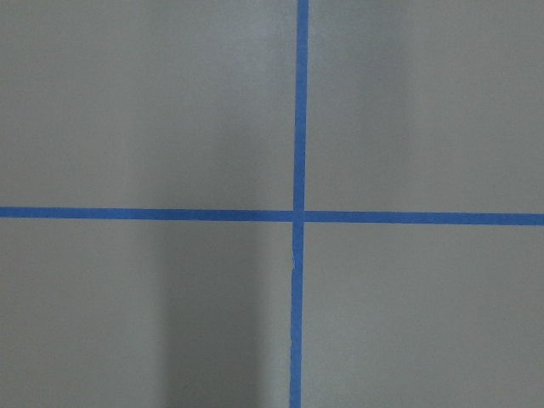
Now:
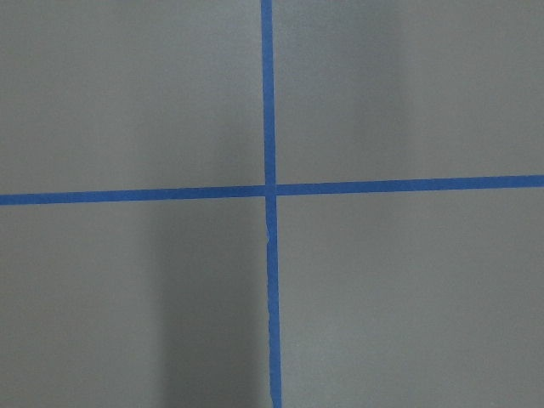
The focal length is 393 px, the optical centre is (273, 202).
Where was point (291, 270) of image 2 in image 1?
[316, 298]
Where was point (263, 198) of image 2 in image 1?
[290, 224]
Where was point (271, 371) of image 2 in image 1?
[291, 397]
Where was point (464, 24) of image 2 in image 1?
[501, 58]
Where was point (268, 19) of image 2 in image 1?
[303, 42]
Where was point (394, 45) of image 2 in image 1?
[430, 76]
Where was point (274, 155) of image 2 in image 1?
[304, 180]
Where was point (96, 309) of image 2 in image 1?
[116, 327]
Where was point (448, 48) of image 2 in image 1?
[484, 82]
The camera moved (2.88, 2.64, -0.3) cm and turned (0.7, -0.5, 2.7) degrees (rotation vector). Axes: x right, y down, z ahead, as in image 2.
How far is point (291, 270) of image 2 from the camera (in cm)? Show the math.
In image 1: (316, 298)
Lens distortion: small
With the camera's turn undone = (316, 298) rotated by (-0.7, 0.5, -2.7) degrees = (324, 301)
Shift in x = 324 - 291 = 33 px
Pixels from centre = 324 - 273 = 51 px
Depth = (focal length * move right - pixels from centre * move ahead) / shift = (393 * 2.88 - 51 * (-0.3)) / 33 = (1131.84 - (-15.3)) / 33 = 1147.14 / 33 = 34.8 cm
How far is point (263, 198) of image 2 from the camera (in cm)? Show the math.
In image 1: (290, 224)
Lens distortion: small
With the camera's turn undone = (290, 224) rotated by (-0.7, 0.5, -2.7) degrees = (295, 228)
Shift in x = 295 - 263 = 32 px
Pixels from centre = 295 - 273 = 22 px
Depth = (focal length * move right - pixels from centre * move ahead) / shift = (393 * 2.88 - 22 * (-0.3)) / 32 = (1131.84 - (-6.6)) / 32 = 1138.44 / 32 = 35.6 cm
